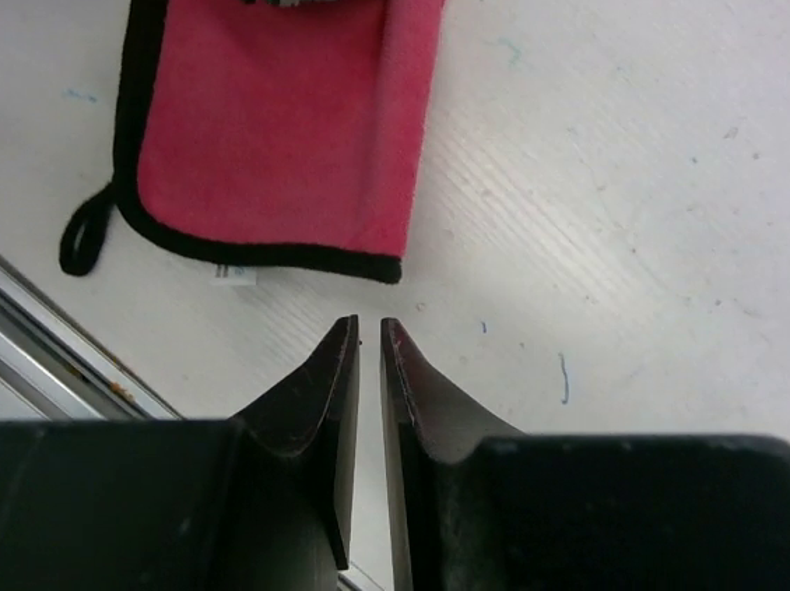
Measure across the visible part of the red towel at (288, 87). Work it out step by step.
Real size ≈ 11.8 cm
Edge pixels: (157, 63), (424, 112)
Size in the image = √((424 - 157)² + (112 - 63)²) = 271 px
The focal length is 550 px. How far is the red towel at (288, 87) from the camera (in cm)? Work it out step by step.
Distance = focal length · real size / size in the image = 550 · 11.8 / 271 = 23.9 cm
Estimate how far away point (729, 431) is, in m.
0.254
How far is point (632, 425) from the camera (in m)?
0.255
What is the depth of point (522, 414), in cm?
25.6
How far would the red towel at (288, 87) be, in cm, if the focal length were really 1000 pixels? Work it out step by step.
Distance = focal length · real size / size in the image = 1000 · 11.8 / 271 = 43.5 cm
